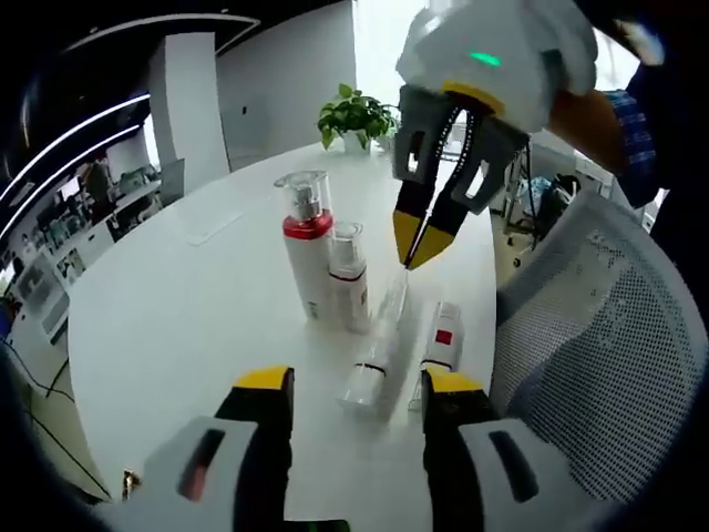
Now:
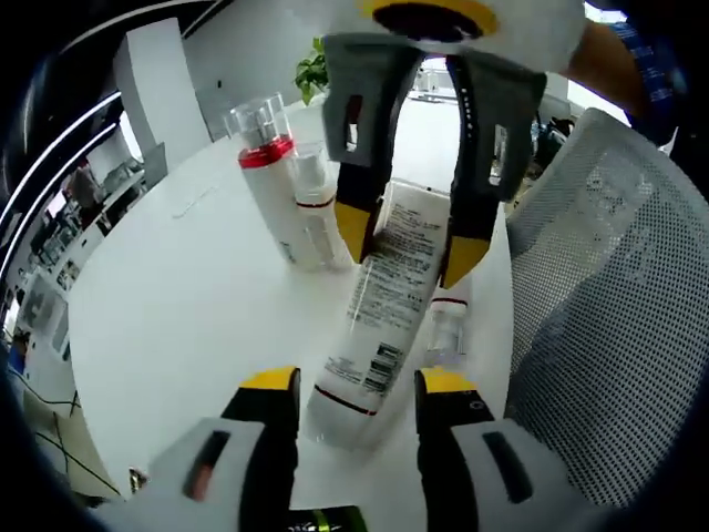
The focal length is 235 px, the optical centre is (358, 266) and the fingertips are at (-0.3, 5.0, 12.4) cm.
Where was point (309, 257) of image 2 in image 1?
[332, 317]
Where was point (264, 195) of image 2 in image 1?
[301, 261]
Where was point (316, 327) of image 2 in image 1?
[331, 376]
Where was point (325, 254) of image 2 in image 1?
[346, 317]
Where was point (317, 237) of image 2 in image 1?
[342, 303]
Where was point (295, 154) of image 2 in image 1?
[333, 235]
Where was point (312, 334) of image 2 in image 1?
[327, 381]
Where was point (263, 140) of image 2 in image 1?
[308, 215]
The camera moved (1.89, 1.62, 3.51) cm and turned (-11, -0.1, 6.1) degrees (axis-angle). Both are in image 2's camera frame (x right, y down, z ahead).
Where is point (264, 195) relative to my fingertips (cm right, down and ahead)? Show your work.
Same point in image 1: (301, 261)
Lens distortion: too large to triangulate
Depth by eye ≈ 15.7 cm
Right of the camera ≈ -6.9 cm
Down from the camera ≈ -5.2 cm
From the fingertips = (right, down, depth) − fingertips = (-6.9, -5.2, 15.7) − (-0.3, 5.0, 12.4) = (-6.6, -10.2, 3.3) cm
If I closed now, would that point be between the fingertips? no
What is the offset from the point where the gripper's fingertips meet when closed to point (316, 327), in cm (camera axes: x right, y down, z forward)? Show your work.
Same point in image 1: (331, 376)
Lens distortion: small
Corrected for the turn = (331, 376) rotated by (11, 0.1, -6.1) degrees = (342, 327)
Parallax in x = 342 − 316 = 26 px
Pixels from centre = 342 − 358 = -16 px
Depth = (focal length × move right − pixels from centre × move ahead) / parallax = (235 × 1.89 − (-16) × 3.51) / 26 = (444.15 − (-56.16)) / 26 = 500.31 / 26 = 19.2 cm
Right of the camera ≈ -3.6 cm
Down from the camera ≈ 5.1 cm
From the fingertips = (right, down, depth) − fingertips = (-3.6, 5.1, 19.2) − (-0.3, 5.0, 12.4) = (-3.3, 0.1, 6.8) cm
If I closed now, would that point be between the fingertips? no
